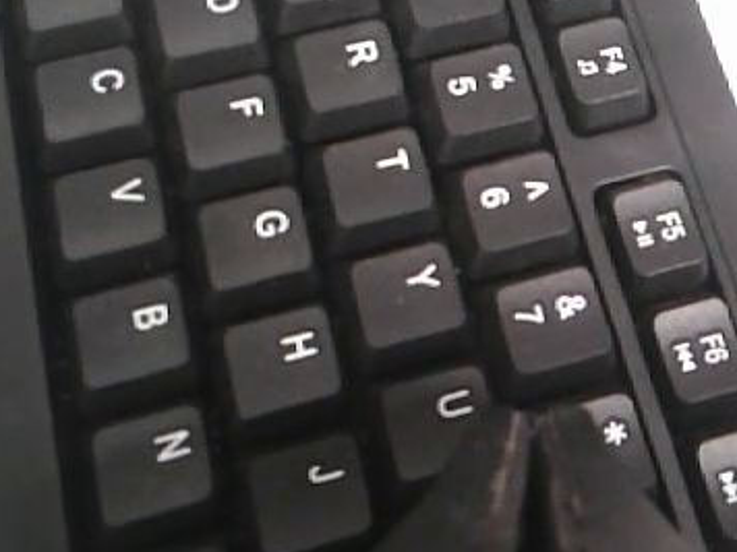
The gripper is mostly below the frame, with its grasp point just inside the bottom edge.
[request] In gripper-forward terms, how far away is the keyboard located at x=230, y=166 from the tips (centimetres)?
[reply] 5 centimetres
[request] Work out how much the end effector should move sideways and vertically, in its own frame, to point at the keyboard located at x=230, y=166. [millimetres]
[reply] left by 44 millimetres, then up by 32 millimetres
